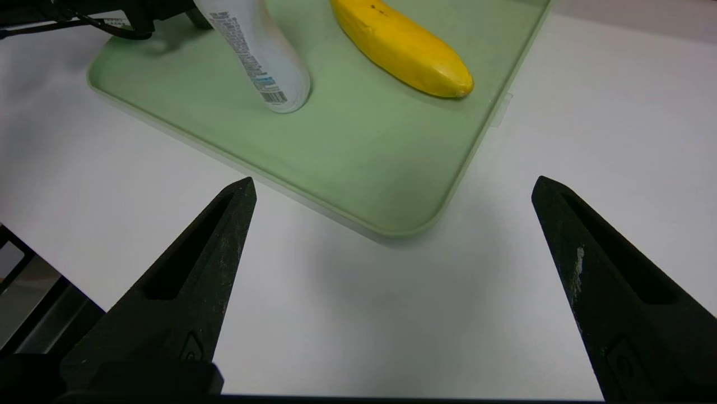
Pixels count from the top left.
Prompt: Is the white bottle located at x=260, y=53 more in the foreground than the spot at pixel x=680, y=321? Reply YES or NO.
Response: NO.

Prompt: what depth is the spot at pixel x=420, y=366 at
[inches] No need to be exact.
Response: 8 in.

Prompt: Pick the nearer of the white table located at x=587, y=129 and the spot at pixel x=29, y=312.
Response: The white table located at x=587, y=129.

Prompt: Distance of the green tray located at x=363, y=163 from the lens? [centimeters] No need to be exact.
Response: 27 cm.

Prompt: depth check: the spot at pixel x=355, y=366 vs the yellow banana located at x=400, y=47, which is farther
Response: The yellow banana located at x=400, y=47.

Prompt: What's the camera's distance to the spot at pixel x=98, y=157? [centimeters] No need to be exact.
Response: 33 cm.

